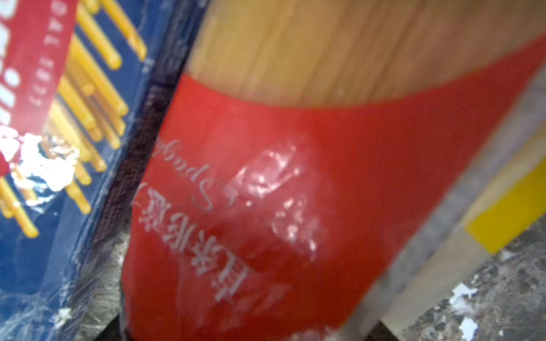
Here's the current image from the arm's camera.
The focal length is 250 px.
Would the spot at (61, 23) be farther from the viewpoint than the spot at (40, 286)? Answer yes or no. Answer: no
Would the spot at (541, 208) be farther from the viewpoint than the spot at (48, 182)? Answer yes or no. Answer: yes
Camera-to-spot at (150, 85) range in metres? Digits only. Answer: 0.065
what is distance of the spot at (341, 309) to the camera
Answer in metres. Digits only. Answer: 0.061
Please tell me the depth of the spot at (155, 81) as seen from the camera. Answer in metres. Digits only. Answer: 0.067
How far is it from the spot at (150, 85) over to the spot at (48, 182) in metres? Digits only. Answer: 0.040
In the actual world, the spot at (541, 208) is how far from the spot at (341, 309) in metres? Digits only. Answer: 0.084
